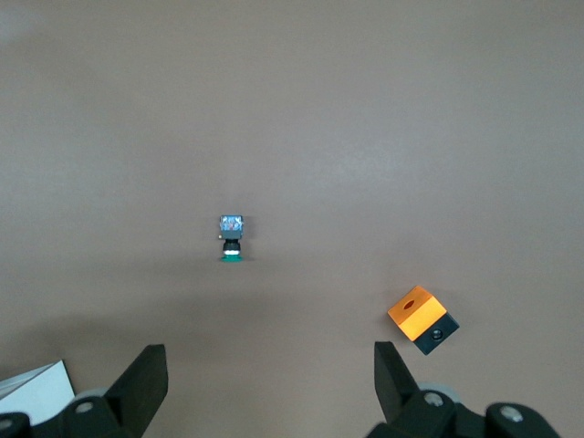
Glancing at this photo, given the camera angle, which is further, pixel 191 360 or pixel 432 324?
pixel 191 360

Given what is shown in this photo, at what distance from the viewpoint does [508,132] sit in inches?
23.51

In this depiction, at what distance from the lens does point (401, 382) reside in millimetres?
116

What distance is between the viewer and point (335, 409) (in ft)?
2.07

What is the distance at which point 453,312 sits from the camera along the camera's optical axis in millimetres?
616

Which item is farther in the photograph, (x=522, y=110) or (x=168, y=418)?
(x=168, y=418)

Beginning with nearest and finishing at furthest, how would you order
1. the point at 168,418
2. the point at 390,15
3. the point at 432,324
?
the point at 432,324
the point at 390,15
the point at 168,418

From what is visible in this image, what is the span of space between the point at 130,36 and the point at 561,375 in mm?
957

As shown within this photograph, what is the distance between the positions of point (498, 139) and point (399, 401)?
0.61m

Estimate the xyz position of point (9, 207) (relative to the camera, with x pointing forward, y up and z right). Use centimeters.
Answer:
(62.2, 2.3, -50.6)

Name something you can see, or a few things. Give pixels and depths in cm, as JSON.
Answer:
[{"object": "orange box", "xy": [419, 315], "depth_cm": 54.5}, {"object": "green-capped button", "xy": [232, 237], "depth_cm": 59.1}]

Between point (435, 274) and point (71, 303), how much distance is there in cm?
64.9

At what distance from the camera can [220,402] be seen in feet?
2.08

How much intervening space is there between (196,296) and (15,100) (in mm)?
467

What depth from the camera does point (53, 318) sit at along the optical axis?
2.073 ft

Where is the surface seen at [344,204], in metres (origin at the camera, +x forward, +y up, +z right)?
(0.611, 0.027, 0.087)

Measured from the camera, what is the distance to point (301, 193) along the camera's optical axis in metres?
0.61

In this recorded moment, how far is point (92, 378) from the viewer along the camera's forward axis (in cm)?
63.6
